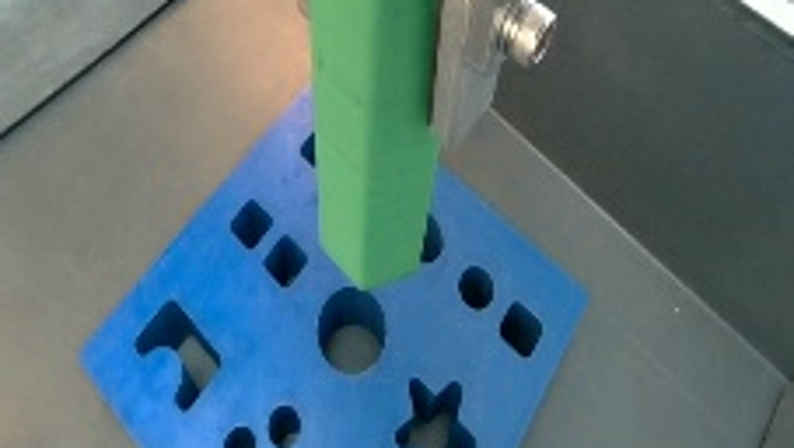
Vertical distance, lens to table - 373 mm
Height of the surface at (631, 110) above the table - 85 mm
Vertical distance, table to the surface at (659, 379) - 0 mm
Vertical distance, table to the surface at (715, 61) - 144 mm
